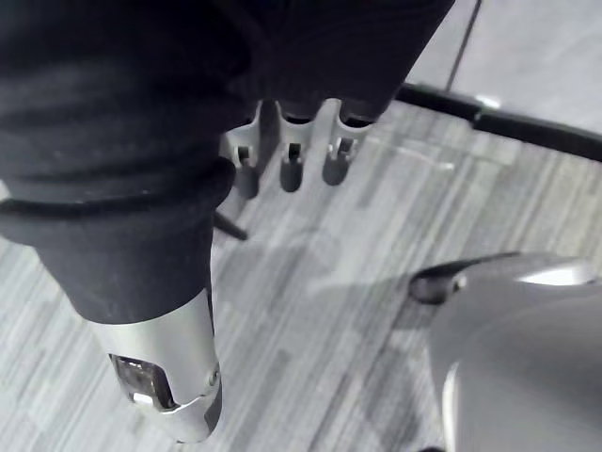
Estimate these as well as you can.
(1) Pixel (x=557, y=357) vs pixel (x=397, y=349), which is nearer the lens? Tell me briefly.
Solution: pixel (x=557, y=357)
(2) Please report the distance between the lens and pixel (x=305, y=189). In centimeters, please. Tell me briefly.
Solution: I'd say 62 centimeters.
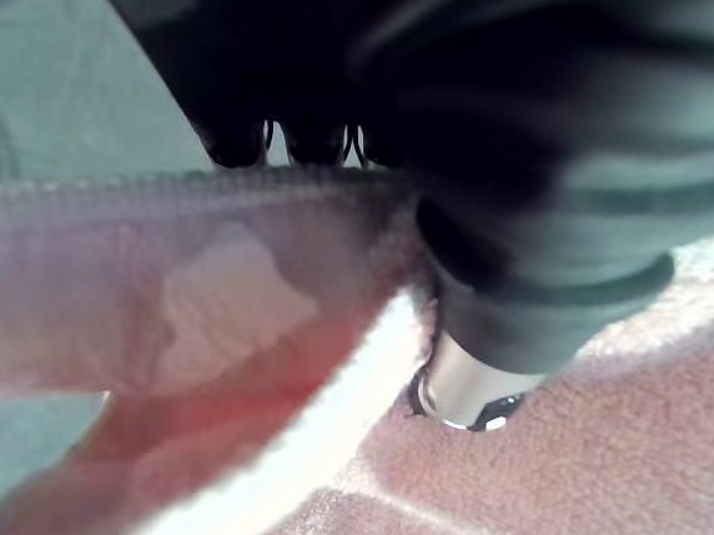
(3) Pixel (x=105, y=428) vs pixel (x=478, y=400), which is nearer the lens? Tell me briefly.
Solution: pixel (x=478, y=400)
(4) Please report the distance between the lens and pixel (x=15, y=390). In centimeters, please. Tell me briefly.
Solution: I'd say 15 centimeters.
